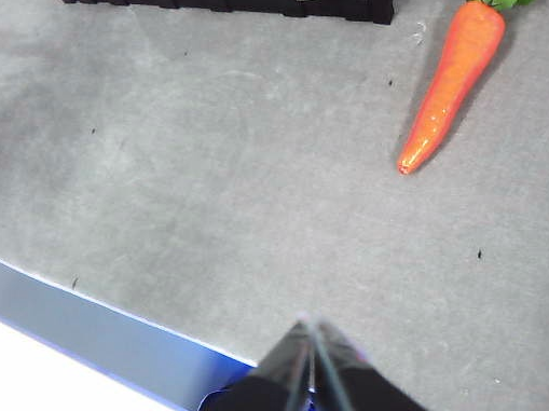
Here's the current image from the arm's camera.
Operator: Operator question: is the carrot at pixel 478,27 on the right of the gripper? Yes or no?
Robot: yes
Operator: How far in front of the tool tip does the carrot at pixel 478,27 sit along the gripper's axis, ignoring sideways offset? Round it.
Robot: 28 cm
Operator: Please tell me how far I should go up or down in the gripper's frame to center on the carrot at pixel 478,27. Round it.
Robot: up by 9 cm
